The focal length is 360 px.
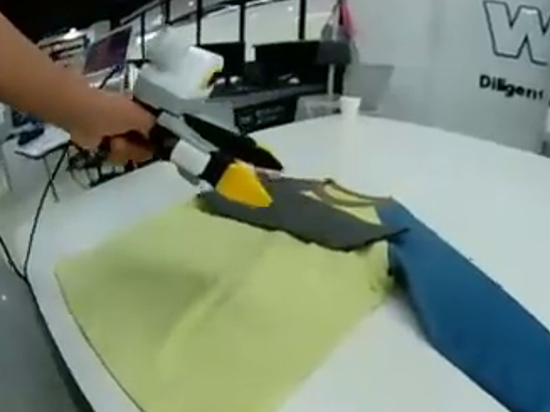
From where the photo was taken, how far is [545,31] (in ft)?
5.92

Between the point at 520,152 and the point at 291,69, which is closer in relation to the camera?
the point at 520,152

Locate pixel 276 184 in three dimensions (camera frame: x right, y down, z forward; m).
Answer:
(0.002, -0.037, 0.611)

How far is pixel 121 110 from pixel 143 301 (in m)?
0.19

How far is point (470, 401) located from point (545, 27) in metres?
2.79

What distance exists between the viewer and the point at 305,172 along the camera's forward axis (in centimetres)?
67.9

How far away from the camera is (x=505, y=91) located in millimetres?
2176

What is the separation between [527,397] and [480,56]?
2768 millimetres

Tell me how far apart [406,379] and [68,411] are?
28.3 centimetres

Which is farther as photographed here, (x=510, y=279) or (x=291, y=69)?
(x=291, y=69)

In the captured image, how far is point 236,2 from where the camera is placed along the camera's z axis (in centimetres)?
433.8

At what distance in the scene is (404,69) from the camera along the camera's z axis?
2.51 meters

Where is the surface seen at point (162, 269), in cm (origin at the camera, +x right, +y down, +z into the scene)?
(-13.4, 6.9, 39.9)

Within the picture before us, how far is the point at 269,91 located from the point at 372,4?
3.612 feet

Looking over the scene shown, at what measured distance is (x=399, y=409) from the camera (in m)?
0.20

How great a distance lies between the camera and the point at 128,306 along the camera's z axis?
1.115 feet

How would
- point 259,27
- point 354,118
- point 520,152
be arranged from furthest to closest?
point 259,27 → point 354,118 → point 520,152

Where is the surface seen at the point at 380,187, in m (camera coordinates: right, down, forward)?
(0.179, -0.034, 0.592)

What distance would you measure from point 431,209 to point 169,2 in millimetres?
6280

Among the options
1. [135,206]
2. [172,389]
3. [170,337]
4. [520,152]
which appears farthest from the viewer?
[520,152]

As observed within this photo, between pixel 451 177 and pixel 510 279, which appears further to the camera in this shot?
pixel 451 177

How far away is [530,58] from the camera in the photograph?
1957mm

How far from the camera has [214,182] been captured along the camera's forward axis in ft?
0.97
